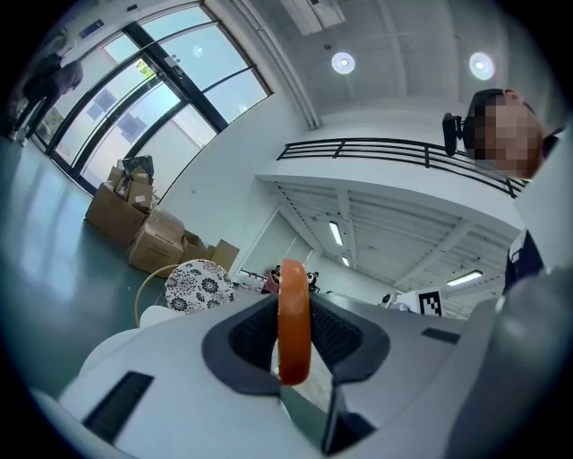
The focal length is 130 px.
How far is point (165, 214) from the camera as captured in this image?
1.558 meters

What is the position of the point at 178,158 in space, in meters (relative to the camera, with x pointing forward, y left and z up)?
(1.984, 2.085, 1.341)

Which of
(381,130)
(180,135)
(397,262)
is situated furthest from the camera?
(397,262)

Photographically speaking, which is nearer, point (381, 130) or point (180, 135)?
point (180, 135)

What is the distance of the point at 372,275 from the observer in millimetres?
4775

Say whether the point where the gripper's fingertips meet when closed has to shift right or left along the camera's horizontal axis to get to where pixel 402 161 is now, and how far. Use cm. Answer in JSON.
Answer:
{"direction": "right", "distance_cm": 167.4}

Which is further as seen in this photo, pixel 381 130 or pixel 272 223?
pixel 272 223

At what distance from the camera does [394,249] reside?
273.5cm

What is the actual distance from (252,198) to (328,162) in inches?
75.09

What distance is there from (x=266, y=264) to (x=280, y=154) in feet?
10.756

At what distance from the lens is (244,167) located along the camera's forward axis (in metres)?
2.791

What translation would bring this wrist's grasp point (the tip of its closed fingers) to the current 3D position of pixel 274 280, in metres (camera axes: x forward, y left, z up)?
(4.065, 0.449, -1.610)

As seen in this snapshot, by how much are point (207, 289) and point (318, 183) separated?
6.743 feet

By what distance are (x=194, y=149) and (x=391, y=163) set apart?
3.450 m

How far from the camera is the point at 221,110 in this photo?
7.064 ft

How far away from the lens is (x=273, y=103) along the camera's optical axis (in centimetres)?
273.8

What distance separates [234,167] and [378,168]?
2.660 meters

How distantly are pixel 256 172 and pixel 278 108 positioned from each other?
1.917m

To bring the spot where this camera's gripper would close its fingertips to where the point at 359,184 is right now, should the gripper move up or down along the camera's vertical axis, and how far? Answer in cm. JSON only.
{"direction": "up", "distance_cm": 64.9}

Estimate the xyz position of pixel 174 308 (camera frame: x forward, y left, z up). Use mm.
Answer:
(551, 633, -447)

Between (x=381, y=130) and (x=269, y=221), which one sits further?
(x=269, y=221)

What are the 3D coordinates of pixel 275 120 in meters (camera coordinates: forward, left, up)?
(2.936, 0.331, 2.788)

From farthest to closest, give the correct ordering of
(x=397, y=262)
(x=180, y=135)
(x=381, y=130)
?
(x=397, y=262)
(x=381, y=130)
(x=180, y=135)

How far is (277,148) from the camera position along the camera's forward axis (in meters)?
3.248

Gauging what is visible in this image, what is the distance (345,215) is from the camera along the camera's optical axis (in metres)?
2.681

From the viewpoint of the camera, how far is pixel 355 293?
16.072ft

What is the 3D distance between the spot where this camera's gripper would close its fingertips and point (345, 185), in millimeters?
2010
